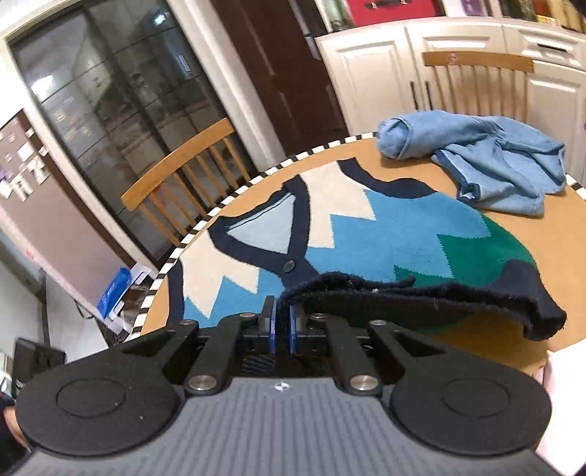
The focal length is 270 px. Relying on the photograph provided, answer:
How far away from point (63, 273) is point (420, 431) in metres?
1.94

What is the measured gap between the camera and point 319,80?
69.13 inches

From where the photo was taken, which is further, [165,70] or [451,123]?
[165,70]

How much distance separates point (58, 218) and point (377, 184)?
179.5 cm

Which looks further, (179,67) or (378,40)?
(179,67)

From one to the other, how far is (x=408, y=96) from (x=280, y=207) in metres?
1.00

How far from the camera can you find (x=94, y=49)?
132.0 centimetres

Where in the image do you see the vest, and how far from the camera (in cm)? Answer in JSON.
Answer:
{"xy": [385, 227], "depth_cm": 37.4}

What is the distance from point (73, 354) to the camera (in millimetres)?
1634

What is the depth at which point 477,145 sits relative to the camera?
39.7 centimetres

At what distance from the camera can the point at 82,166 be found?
1.56 meters

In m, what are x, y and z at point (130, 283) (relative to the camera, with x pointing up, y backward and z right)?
(-0.275, -1.568, -0.992)

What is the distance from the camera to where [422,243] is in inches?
12.90

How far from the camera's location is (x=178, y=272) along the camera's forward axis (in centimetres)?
50.5

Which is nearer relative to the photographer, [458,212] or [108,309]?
[458,212]

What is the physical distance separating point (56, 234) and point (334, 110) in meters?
2.14

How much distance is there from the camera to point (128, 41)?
4.903 ft

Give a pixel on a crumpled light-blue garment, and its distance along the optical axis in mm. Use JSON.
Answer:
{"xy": [487, 161], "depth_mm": 358}

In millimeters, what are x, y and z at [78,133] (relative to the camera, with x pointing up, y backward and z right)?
(782, -1467, -1494)
